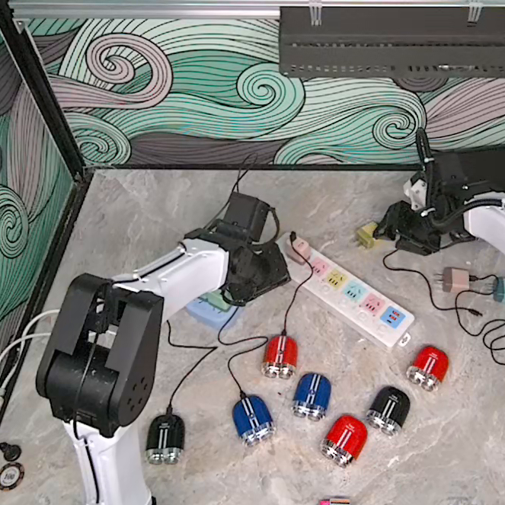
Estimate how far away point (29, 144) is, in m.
1.09
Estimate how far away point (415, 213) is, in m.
0.96
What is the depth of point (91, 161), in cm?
126.9
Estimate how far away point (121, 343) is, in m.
0.51
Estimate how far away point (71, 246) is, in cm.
110.4
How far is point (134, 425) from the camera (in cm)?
53.7
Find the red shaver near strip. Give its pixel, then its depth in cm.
(281, 353), 91.9 cm
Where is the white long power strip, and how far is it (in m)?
(344, 298), 0.989 m
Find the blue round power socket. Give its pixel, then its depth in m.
(205, 313), 0.972 m
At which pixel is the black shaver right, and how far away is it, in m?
(388, 407), 0.860 m
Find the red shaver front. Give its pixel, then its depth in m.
(347, 437), 0.829 m
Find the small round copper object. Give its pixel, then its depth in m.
(10, 476), 0.821 m
